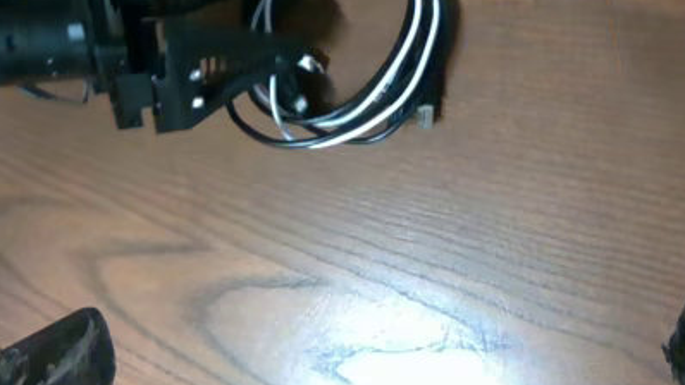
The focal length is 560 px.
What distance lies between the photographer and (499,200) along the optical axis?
29.6 cm

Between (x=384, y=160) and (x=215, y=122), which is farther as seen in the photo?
(x=215, y=122)

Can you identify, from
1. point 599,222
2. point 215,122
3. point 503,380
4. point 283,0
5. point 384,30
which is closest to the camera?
point 599,222

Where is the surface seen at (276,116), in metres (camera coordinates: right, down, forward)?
(-0.038, -0.044, 0.323)

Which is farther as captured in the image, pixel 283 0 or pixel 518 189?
pixel 283 0

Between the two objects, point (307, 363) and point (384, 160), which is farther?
point (307, 363)

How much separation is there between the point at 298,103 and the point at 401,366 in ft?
0.53

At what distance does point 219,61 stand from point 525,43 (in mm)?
161

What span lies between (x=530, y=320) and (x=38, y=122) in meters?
0.37

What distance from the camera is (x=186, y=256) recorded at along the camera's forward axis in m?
0.38

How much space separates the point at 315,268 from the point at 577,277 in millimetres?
148

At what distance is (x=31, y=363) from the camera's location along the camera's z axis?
0.257ft

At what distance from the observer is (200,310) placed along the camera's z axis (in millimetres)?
373

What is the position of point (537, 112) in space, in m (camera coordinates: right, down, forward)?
(0.103, -0.042, 0.288)

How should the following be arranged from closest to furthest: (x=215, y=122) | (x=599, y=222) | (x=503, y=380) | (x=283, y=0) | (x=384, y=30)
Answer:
(x=599, y=222) < (x=503, y=380) < (x=384, y=30) < (x=283, y=0) < (x=215, y=122)

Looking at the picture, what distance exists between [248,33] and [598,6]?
7.08 inches

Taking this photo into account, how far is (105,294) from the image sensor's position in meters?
0.40

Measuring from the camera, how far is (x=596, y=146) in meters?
0.28

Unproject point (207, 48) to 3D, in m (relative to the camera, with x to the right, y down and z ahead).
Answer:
(-0.064, -0.068, 0.266)

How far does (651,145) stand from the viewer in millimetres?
266

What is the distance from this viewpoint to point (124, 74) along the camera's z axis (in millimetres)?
267

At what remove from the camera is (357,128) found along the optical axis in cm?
30.9

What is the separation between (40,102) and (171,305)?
186 millimetres
